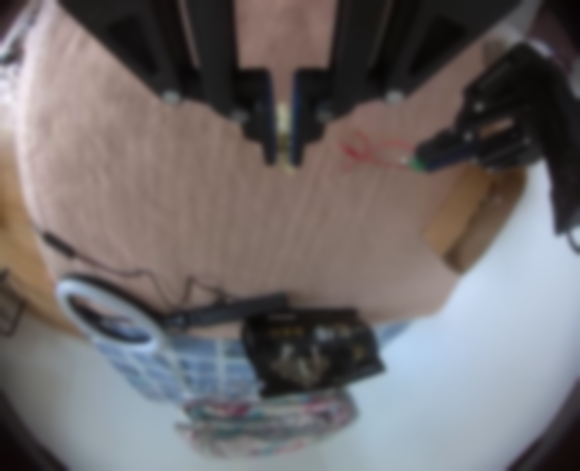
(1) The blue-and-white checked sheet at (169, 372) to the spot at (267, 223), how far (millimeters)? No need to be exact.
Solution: 634
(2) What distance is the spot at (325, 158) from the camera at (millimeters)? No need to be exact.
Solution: 234
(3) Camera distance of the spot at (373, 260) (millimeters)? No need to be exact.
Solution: 346
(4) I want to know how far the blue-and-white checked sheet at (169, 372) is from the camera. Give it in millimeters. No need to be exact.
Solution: 502
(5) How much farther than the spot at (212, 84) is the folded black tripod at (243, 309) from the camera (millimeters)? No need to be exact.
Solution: 258
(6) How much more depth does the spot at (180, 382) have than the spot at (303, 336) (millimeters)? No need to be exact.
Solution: 237
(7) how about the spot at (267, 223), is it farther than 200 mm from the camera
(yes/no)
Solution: yes
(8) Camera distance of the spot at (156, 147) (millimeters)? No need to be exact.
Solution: 187
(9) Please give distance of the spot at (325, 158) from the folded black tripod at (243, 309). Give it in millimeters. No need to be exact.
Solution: 249
